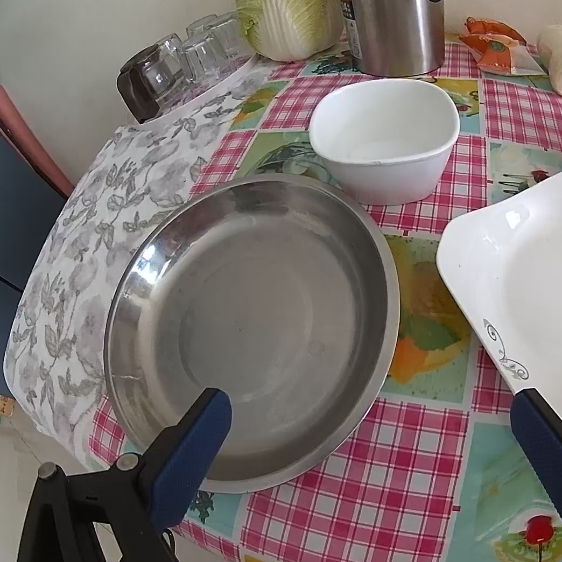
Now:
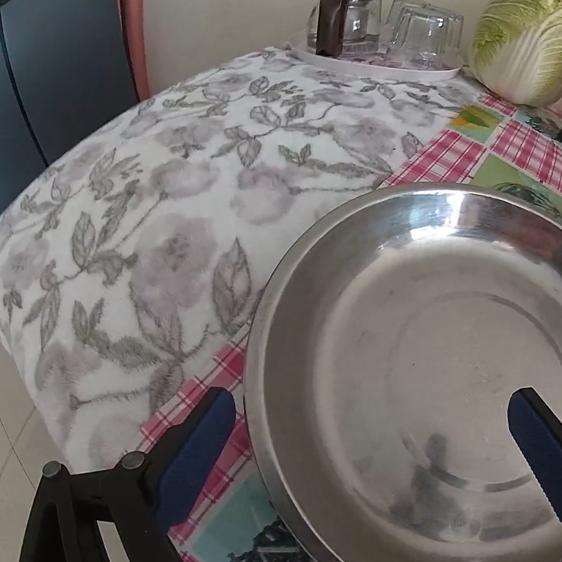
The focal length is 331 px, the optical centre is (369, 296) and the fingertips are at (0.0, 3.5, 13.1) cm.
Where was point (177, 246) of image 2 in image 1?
[89, 320]
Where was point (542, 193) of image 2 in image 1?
[304, 140]
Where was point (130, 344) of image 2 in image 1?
[84, 383]
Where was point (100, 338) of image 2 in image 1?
[73, 388]
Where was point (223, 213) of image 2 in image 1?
[104, 288]
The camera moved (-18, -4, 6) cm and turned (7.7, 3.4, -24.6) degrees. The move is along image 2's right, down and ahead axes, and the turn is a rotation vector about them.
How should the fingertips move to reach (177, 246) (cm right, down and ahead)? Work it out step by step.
Match in image 1: (89, 320)
Lens distortion: too large to triangulate
Depth ≈ 18.2 cm
Right of the camera ≈ -12.1 cm
Down from the camera ≈ -3.1 cm
Offset = (right, down, depth) − fingertips = (-12.1, -3.1, 18.2) − (0.0, 3.5, 13.1) = (-12.1, -6.6, 5.1) cm
If I closed now, would that point be between the fingertips? no
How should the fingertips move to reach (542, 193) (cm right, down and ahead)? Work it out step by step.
Match in image 1: (304, 140)
Lens distortion: too large to triangulate
Depth ≈ 26.4 cm
Right of the camera ≈ 15.9 cm
Down from the camera ≈ -9.5 cm
Offset = (right, down, depth) − fingertips = (15.9, -9.5, 26.4) − (0.0, 3.5, 13.1) = (15.9, -13.0, 13.3) cm
If I closed now, would that point be between the fingertips? no
